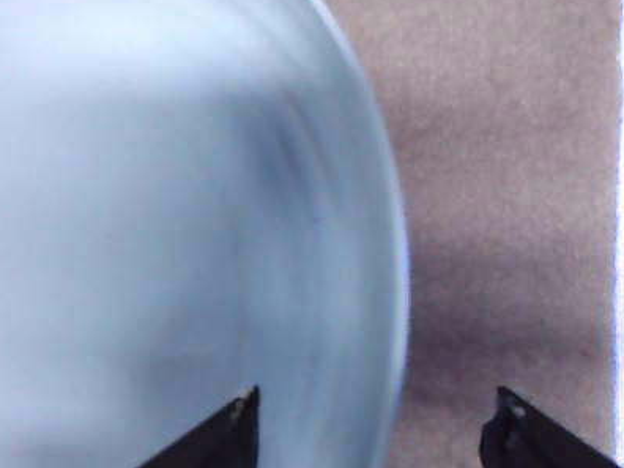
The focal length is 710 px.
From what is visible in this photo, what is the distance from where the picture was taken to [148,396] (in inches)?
8.81

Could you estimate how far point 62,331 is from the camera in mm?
214

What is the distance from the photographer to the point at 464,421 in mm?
253

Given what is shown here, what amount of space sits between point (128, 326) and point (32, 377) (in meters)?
0.029

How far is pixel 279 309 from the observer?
23.1 centimetres

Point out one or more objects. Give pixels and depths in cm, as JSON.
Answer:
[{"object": "grey table", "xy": [506, 126], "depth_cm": 25.2}]

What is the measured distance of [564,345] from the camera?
23.8cm

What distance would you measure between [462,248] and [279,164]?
7.4 centimetres

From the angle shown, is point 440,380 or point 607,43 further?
point 440,380

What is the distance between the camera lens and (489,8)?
25.7 cm

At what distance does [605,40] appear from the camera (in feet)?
0.779

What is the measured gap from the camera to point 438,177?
262mm

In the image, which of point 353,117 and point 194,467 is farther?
point 353,117

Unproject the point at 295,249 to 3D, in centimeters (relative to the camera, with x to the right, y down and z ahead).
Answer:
(-0.5, 0.5, 23.2)

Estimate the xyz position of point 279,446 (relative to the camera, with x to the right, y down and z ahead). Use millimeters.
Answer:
(-11, 70, 233)

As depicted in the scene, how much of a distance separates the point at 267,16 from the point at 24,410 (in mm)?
143

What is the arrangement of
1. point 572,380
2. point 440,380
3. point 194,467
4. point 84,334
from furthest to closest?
point 440,380, point 572,380, point 84,334, point 194,467

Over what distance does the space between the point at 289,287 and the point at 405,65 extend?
0.325ft
